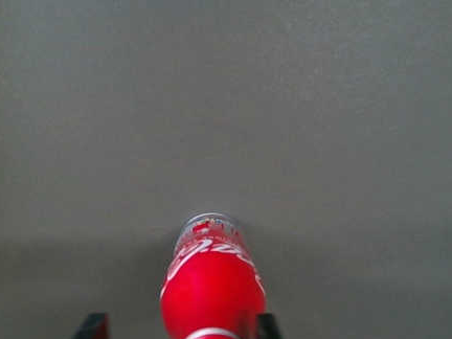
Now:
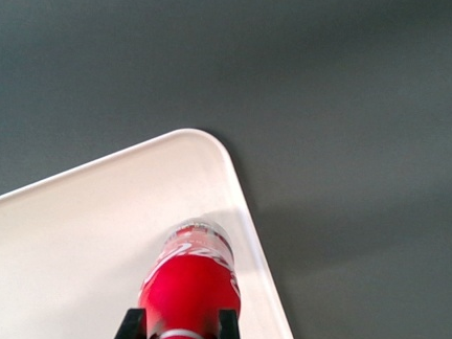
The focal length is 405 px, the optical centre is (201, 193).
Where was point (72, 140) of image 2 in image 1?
out of view
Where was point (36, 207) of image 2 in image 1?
out of view
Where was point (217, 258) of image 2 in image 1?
moved
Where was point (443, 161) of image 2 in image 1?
out of view
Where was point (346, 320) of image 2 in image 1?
[10, 137]
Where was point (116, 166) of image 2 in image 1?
out of view
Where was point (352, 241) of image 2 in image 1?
[37, 47]
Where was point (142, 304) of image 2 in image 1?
moved
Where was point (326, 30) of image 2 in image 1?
out of view
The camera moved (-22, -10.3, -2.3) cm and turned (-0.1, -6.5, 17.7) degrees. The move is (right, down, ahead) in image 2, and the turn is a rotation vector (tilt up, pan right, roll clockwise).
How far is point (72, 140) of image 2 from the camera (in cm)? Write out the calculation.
In image 1: out of view, so can't triangulate
Estimated depth: about 31.5 cm
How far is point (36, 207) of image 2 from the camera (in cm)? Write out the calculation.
In image 1: out of view, so can't triangulate
Estimated depth: about 32.2 cm
